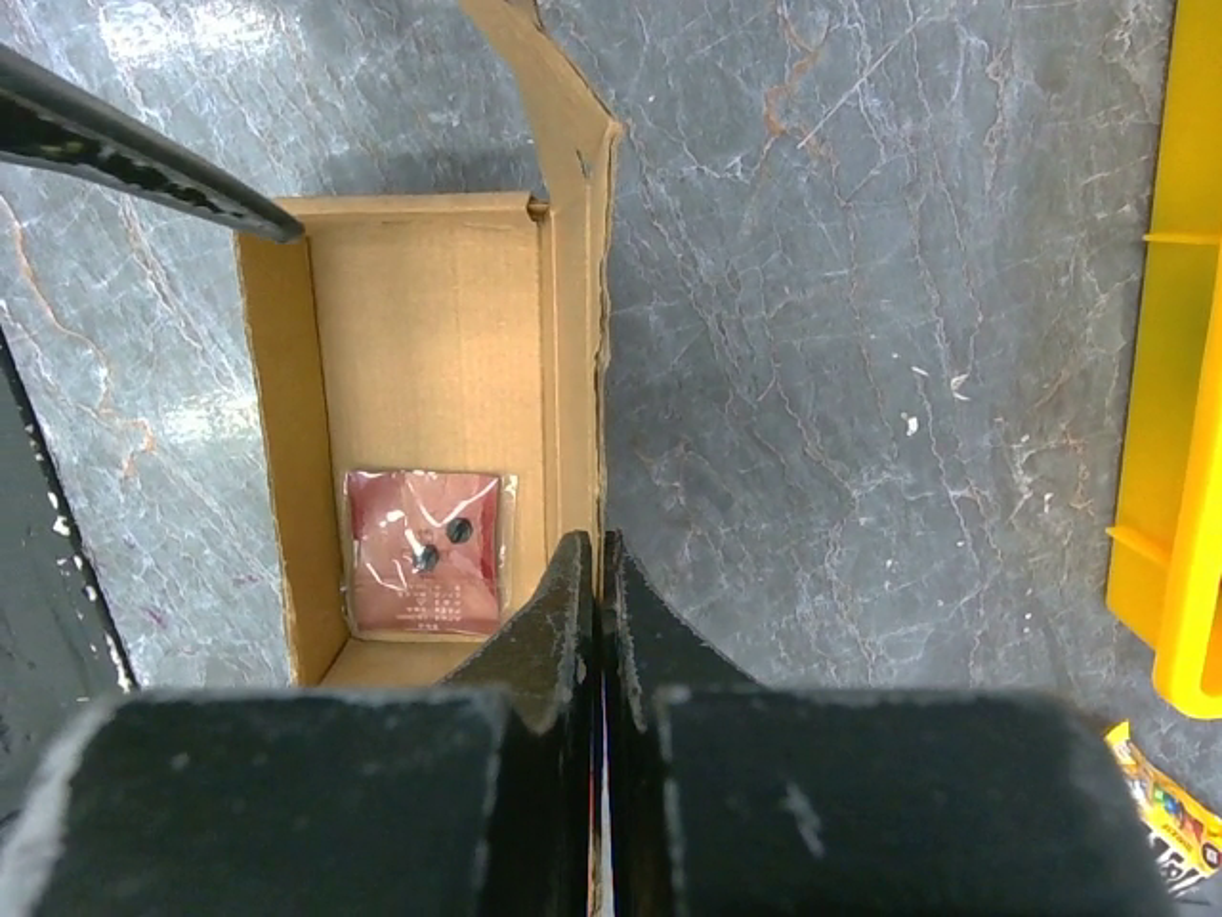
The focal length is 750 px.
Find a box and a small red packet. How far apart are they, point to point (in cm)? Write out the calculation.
Box: at (426, 333), depth: about 28.3 cm
Small red packet: at (426, 558), depth: about 30.6 cm
Offset across the image: about 8.9 cm
Depth offset = 30.6 - 28.3 = 2.3 cm
Distance = sqrt(offset across the image^2 + depth offset^2) = sqrt(8.9^2 + 2.3^2) = 9.2 cm
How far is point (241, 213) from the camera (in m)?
0.128
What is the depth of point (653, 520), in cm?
32.0
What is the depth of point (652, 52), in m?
0.261
